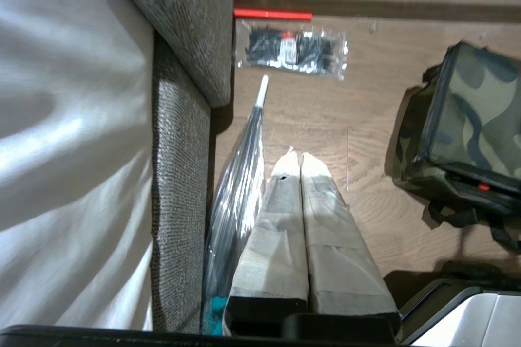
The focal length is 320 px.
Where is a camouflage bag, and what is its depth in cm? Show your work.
Pixel: (488, 145)
Opposite edges: (478, 221), (520, 61)
Size in the image = sqrt((520 - 478)^2 + (221 - 61)^2) = 165 px
Actual size: about 25.0 cm
Depth = focal length * actual size / size in the image = 320 * 25.0 / 165 = 48.5 cm
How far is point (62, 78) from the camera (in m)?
0.179
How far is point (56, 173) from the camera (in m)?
0.172
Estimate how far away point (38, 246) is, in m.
0.161
